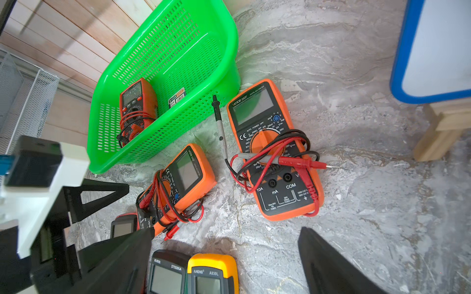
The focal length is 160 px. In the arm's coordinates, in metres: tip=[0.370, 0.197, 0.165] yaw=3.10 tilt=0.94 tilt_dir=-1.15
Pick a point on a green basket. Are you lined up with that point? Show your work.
Green basket: at (180, 51)
Going straight down, the gripper lands at: (286, 221)
Error right in the image ≈ -0.203 m
Error up in the image ≈ 0.353 m
Image right, in the arm's axes = (cos(yaw), sin(yaw)) = (cos(3.10), sin(3.10)) = (-0.999, 0.042)
Image up, in the arm's axes = (-sin(yaw), cos(yaw)) = (-0.042, -0.999)
Move = error right * image right + error up * image up = -0.203 * (-0.999, 0.042) + 0.353 * (-0.042, -0.999) = (0.188, -0.361) m
New position = tip + move = (0.370, 0.197) + (0.188, -0.361) = (0.558, -0.164) m
Length of the move = sqrt(0.188^2 + (-0.361)^2) = 0.407 m
Lined up (within 0.02 m)? 0.407 >= 0.02, so no
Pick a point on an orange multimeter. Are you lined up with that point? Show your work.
Orange multimeter: at (257, 110)
Going straight down, the gripper lands at: (286, 221)
Error right in the image ≈ -0.014 m
Error up in the image ≈ 0.138 m
Image right, in the arm's axes = (cos(yaw), sin(yaw)) = (cos(3.10), sin(3.10)) = (-0.999, 0.042)
Image up, in the arm's axes = (-sin(yaw), cos(yaw)) = (-0.042, -0.999)
Move = error right * image right + error up * image up = -0.014 * (-0.999, 0.042) + 0.138 * (-0.042, -0.999) = (0.008, -0.138) m
New position = tip + move = (0.370, 0.197) + (0.008, -0.138) = (0.378, 0.059) m
Length of the move = sqrt(0.008^2 + (-0.138)^2) = 0.138 m
Lined up (within 0.02 m)? 0.138 >= 0.02, so no
